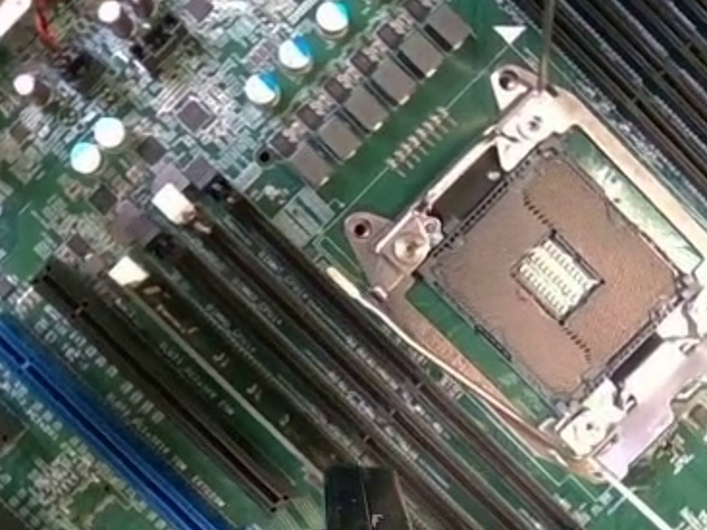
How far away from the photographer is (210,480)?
0.208m

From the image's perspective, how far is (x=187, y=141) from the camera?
20.4 centimetres

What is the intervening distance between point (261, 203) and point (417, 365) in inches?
2.41

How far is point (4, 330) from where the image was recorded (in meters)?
0.193

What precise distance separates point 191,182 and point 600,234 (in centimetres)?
11.1

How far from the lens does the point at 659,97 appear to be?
0.698 feet

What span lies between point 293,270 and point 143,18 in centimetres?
7.9

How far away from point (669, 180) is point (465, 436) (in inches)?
3.55

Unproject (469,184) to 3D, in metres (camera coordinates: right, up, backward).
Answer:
(0.031, 0.022, -0.208)

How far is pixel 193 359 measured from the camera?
0.675ft

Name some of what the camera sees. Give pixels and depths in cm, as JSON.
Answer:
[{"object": "empty processor socket", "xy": [555, 280], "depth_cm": 21.2}]

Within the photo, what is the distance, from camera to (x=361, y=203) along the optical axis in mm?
208

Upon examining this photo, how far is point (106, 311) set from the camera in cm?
20.1

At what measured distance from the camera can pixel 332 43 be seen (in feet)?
0.675

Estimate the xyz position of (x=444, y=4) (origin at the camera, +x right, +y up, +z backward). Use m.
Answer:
(0.024, 0.070, -0.205)
